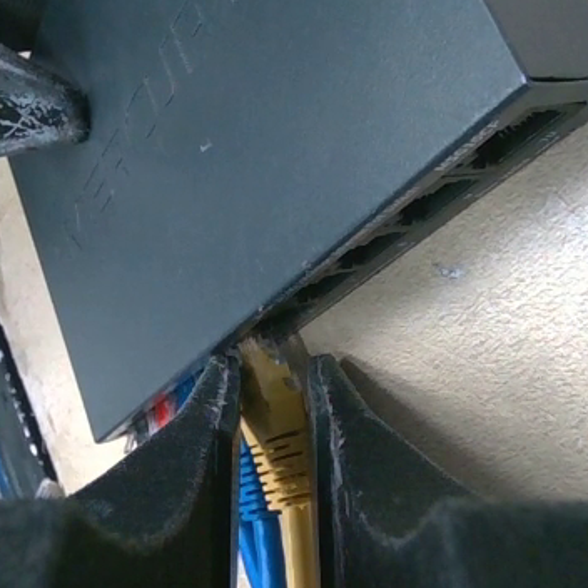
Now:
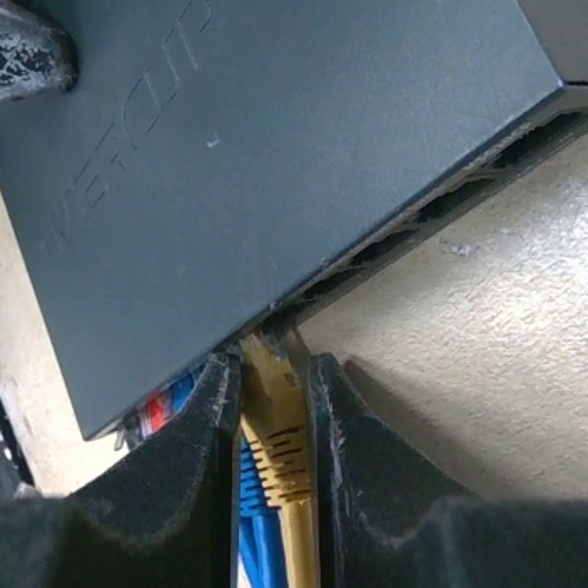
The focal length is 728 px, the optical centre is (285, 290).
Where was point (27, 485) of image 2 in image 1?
[51, 481]
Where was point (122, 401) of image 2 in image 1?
[131, 403]
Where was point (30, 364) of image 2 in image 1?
[54, 363]
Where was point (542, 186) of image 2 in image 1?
[529, 212]
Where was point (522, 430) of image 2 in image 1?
[509, 457]
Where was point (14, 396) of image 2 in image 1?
[39, 394]
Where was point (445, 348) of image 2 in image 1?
[436, 371]
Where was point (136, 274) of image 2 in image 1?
[138, 287]
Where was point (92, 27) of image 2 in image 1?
[98, 42]
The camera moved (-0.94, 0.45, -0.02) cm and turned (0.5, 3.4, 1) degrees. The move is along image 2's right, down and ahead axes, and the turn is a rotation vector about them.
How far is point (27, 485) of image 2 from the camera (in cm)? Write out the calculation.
Match in image 1: (51, 481)
Lens distortion: small
Corrected for the turn = (51, 481) rotated by (-0.5, -3.4, -1) degrees = (5, 496)
Shift in x = 5 − 27 = -22 px
Pixels from centre = 5 − 285 = -280 px
Depth = (focal length × move right − pixels from centre × move ahead) ÷ shift = (728 × (-0.94) − (-280) × (-0.02)) ÷ (-22) = (-684.32 − 5.6) ÷ (-22) = -689.92 ÷ (-22) = 31.4 cm
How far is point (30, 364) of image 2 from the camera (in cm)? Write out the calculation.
Match in image 1: (54, 363)
Lens distortion: small
Corrected for the turn = (54, 363) rotated by (-0.5, -3.4, -1) degrees = (7, 376)
Shift in x = 7 − 30 = -23 px
Pixels from centre = 7 − 285 = -278 px
Depth = (focal length × move right − pixels from centre × move ahead) ÷ shift = (728 × (-0.94) − (-278) × (-0.02)) ÷ (-23) = (-684.32 − 5.56) ÷ (-23) = -689.88 ÷ (-23) = 30.0 cm
